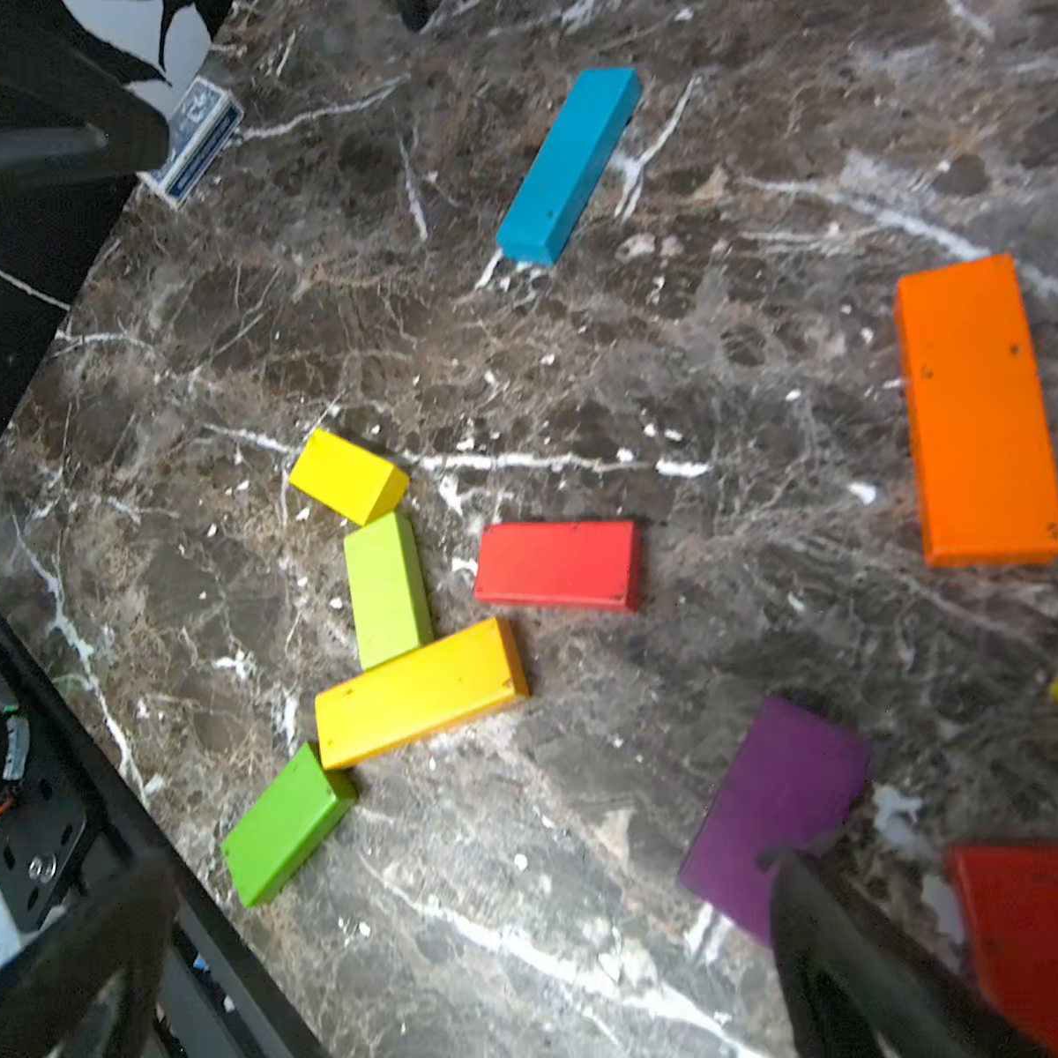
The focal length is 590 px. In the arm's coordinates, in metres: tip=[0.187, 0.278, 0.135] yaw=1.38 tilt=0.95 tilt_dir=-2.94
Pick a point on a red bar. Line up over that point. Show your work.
Red bar: pixel (1051, 942)
Spot straight below the gripper: (640, 845)
Gap right in the picture ≈ 0.096 m
Gap up in the picture ≈ -0.015 m
Picture right, in the arm's axes = (cos(yaw), sin(yaw)) = (cos(1.38), sin(1.38)) = (0.190, 0.982)
Picture up, in the arm's axes = (-sin(yaw), cos(yaw)) = (-0.982, 0.190)
Move = gap right * picture right + gap up * picture up = 0.096 * (0.190, 0.982) + (-0.015) * (-0.982, 0.190) = (0.033, 0.091) m
Target = tip + move = (0.187, 0.278) + (0.033, 0.091) = (0.220, 0.369) m
Distance to move = sqrt(0.033^2 + 0.091^2) = 0.097 m
Already lined up (within 0.02 m)? 0.097 >= 0.02, so no
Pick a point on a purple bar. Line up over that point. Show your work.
Purple bar: pixel (775, 806)
Spot straight below the gripper: (640, 845)
Gap right in the picture ≈ 0.042 m
Gap up in the picture ≈ 0.012 m
Picture right, in the arm's axes = (cos(yaw), sin(yaw)) = (cos(1.38), sin(1.38)) = (0.190, 0.982)
Picture up, in the arm's axes = (-sin(yaw), cos(yaw)) = (-0.982, 0.190)
Move = gap right * picture right + gap up * picture up = 0.042 * (0.190, 0.982) + 0.012 * (-0.982, 0.190) = (-0.004, 0.044) m
Target = tip + move = (0.187, 0.278) + (-0.004, 0.044) = (0.183, 0.322) m
Distance to move = sqrt((-0.004)^2 + 0.044^2) = 0.044 m
Already lined up (within 0.02 m)? 0.044 >= 0.02, so no
